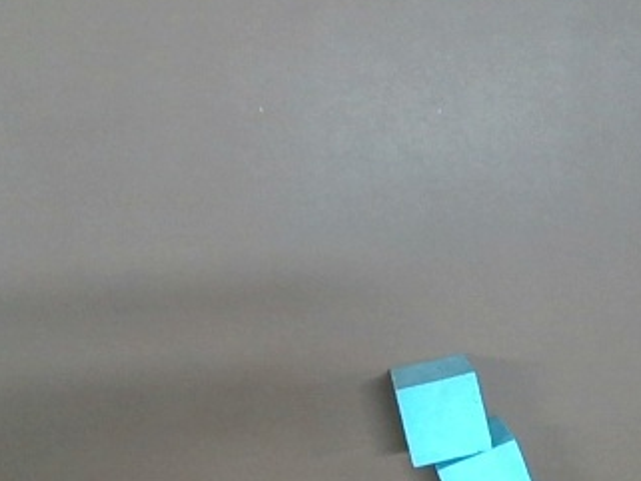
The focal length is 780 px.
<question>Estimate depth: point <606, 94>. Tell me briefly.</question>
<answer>Point <606, 94> appears at a camera distance of 0.588 m.</answer>
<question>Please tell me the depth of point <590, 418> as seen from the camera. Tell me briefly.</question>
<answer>From the viewpoint of this photo, point <590, 418> is 0.607 m away.</answer>
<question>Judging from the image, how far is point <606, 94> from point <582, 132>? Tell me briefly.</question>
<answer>Straight-line distance, point <606, 94> to point <582, 132>: 0.035 m.</answer>
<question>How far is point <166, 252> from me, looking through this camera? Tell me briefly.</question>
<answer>Relative to the camera, point <166, 252> sits at a depth of 0.603 m.</answer>
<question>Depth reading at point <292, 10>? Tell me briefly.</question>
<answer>The depth of point <292, 10> is 0.588 m.</answer>
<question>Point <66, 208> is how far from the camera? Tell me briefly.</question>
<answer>From where the picture was taken, point <66, 208> is about 0.602 m away.</answer>
